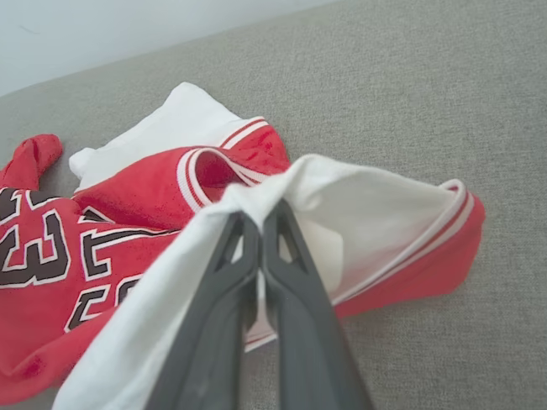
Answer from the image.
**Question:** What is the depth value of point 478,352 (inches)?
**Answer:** 6.7 inches, roughly.

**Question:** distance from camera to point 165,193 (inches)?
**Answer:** Approximately 8.0 inches.

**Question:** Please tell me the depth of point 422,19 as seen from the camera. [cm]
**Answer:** 29.2 centimeters from the camera.

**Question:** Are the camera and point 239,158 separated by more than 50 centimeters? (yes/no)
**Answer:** No

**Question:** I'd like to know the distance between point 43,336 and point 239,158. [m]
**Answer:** Roughly 0.138 meters.

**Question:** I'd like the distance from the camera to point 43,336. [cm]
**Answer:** Approximately 21.2 centimeters.

